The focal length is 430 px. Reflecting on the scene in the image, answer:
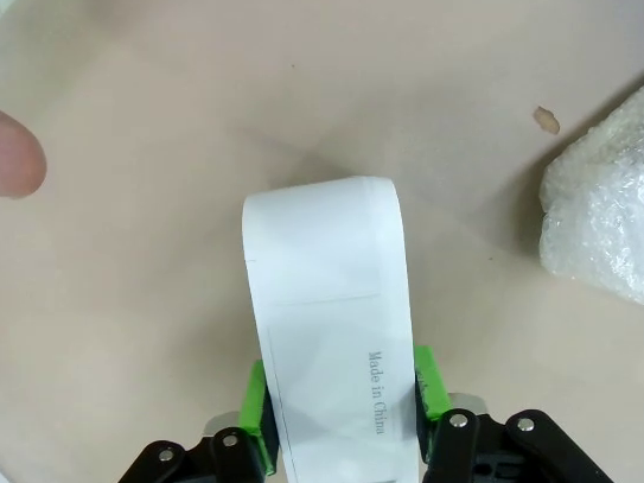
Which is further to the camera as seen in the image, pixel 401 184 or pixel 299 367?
pixel 401 184

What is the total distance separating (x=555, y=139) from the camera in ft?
0.593

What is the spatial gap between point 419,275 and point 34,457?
27.4 cm

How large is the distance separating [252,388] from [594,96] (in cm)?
20.4

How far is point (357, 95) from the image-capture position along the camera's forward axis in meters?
0.180

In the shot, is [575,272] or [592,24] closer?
[575,272]

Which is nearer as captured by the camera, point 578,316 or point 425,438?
point 425,438

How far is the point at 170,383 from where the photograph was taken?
0.673ft

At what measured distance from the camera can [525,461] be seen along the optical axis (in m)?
0.089

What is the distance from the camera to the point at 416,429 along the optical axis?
12.7cm

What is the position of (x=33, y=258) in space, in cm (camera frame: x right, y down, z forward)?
(-15.5, 0.8, 19.5)

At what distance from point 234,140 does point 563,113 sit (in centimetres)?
15.6

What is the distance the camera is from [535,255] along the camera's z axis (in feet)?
0.624

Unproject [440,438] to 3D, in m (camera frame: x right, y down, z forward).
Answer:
(0.030, 0.049, 0.097)

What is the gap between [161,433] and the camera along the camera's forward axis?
211mm

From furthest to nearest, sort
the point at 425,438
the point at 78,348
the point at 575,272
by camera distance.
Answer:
1. the point at 78,348
2. the point at 575,272
3. the point at 425,438

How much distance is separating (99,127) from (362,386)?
0.546 feet

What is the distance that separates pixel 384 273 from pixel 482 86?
0.114 m

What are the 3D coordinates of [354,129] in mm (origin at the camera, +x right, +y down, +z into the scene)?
(14, -49, 183)

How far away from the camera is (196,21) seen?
0.175 metres

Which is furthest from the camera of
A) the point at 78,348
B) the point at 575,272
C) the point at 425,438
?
the point at 78,348

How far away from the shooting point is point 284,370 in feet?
0.408

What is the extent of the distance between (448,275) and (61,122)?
205mm
